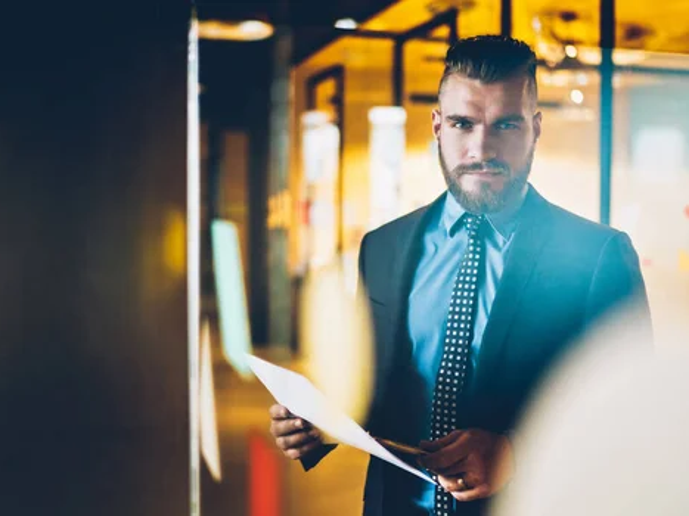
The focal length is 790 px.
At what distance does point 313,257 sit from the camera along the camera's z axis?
13.5 feet

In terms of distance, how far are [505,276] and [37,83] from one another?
2.52 meters

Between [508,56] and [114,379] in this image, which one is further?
[114,379]

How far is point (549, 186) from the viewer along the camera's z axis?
2370 millimetres

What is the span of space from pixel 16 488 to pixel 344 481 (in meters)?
1.85

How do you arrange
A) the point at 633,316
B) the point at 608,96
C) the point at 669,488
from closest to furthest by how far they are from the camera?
1. the point at 633,316
2. the point at 669,488
3. the point at 608,96

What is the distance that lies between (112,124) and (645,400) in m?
2.35

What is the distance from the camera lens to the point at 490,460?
4.42ft

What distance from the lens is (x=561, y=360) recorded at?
1.45m

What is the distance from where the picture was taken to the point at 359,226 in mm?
4007

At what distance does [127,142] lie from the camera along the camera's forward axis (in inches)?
133

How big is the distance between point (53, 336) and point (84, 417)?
36 cm

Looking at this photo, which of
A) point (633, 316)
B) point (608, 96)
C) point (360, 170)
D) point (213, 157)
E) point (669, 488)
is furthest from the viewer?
point (213, 157)

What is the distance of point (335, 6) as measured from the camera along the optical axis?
12.1 feet

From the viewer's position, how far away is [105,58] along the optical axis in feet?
10.9

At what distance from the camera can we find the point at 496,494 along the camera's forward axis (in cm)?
152

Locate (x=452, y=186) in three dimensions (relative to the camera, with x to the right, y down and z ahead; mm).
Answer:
(212, -141, 1544)

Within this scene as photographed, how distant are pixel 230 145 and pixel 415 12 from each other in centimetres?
222

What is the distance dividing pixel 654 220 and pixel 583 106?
2.61 feet

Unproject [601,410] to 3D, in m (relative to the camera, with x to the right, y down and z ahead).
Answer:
(0.74, 0.44, 2.25)

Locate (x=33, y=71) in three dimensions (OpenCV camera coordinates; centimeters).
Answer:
(-128, -77, 327)

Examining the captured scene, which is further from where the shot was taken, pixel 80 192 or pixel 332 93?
pixel 332 93
